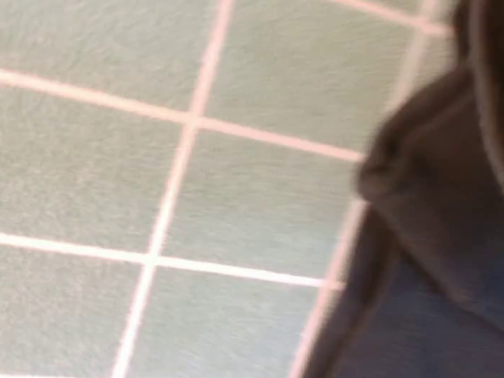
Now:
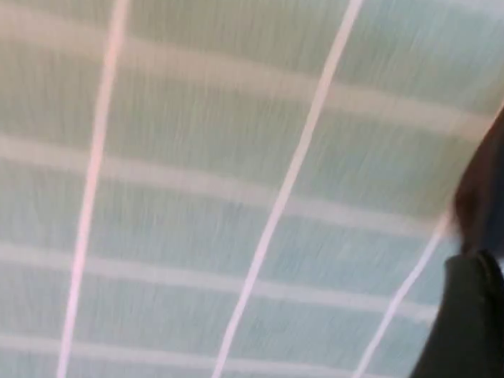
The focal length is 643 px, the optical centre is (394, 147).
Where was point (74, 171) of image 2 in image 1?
out of view
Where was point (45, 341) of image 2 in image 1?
out of view
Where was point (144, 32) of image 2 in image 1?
out of view
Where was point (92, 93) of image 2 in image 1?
out of view
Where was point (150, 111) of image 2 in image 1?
out of view
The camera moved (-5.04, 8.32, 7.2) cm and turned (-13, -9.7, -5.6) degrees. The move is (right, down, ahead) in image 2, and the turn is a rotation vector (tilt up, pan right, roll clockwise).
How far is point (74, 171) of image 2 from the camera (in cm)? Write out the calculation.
In image 1: out of view, so can't triangulate
Estimated depth: about 16.8 cm
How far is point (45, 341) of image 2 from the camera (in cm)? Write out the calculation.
In image 1: out of view, so can't triangulate
Estimated depth: about 20.4 cm
